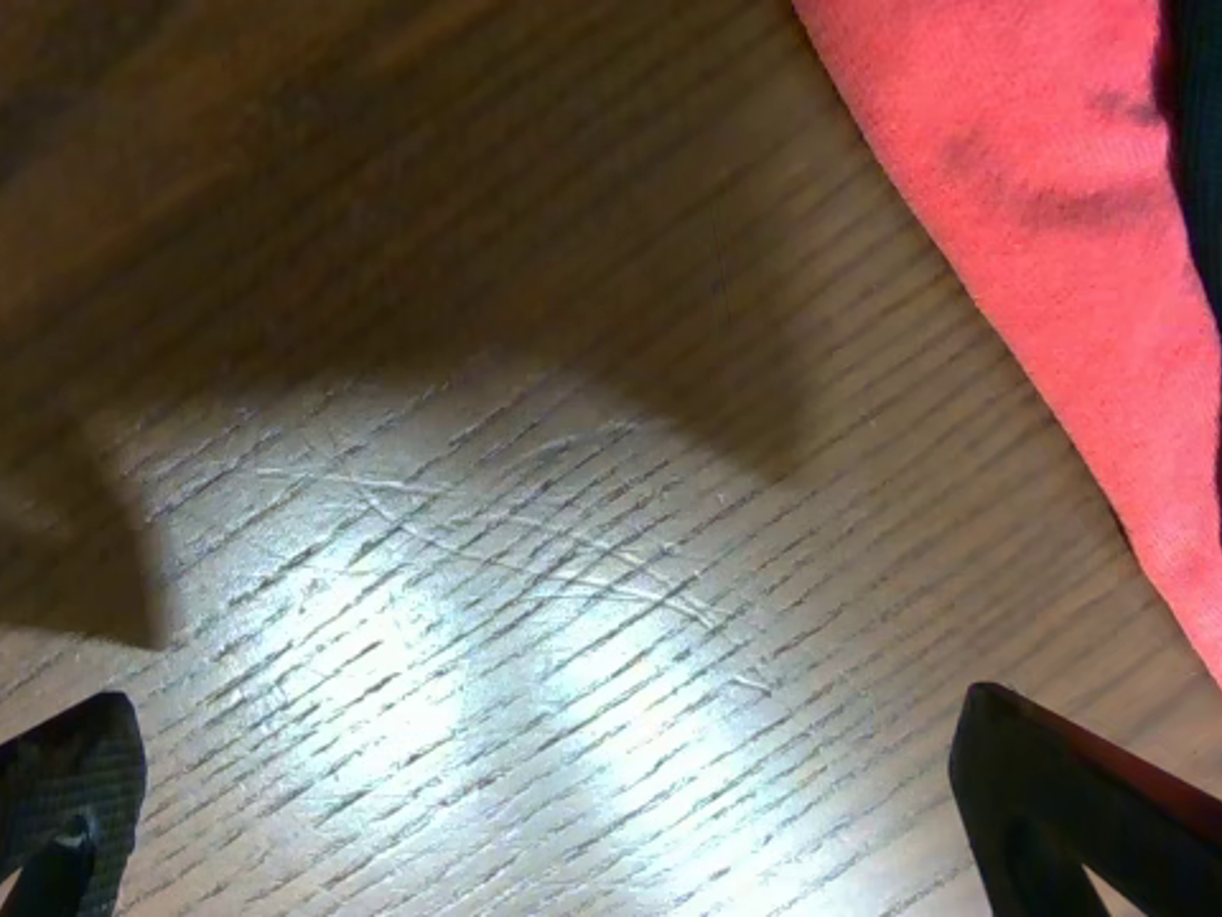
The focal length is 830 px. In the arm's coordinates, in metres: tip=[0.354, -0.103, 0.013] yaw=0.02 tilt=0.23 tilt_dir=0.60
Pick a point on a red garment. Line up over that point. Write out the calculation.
Red garment: at (1029, 230)
Where the gripper would land: (507, 655)
Error right in the picture ≈ 0.066 m
Error up in the picture ≈ 0.059 m
Picture right, in the arm's axes = (cos(yaw), sin(yaw)) = (cos(0.02), sin(0.02)) = (1.000, 0.020)
Picture up, in the arm's axes = (-sin(yaw), cos(yaw)) = (-0.020, 1.000)
Move = error right * picture right + error up * picture up = 0.066 * (1.000, 0.020) + 0.059 * (-0.020, 1.000) = (0.065, 0.060) m
New position = tip + move = (0.354, -0.103) + (0.065, 0.060) = (0.419, -0.043) m
Distance to move = sqrt(0.065^2 + 0.060^2) = 0.088 m
Lined up already (within 0.02 m)? 0.088 >= 0.02, so no
